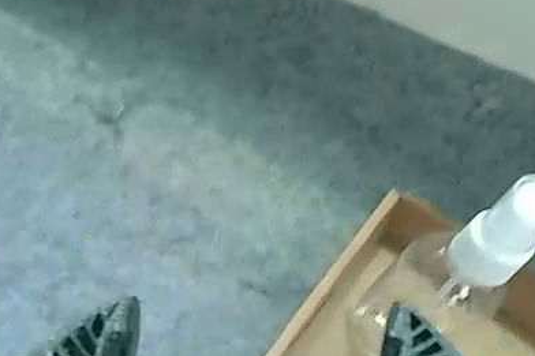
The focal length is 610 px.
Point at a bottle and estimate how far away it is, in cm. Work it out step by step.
Location: (453, 276)
Opposite edges: (437, 232), (487, 316)
Apparent size = sqrt((487 - 437)^2 + (316 - 232)^2) = 98 px
True size: about 3.7 cm
Distance = focal length * true size / apparent size = 610 * 3.7 / 98 = 23.0 cm
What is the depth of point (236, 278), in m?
0.329
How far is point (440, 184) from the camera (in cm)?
36.0
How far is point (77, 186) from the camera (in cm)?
35.4
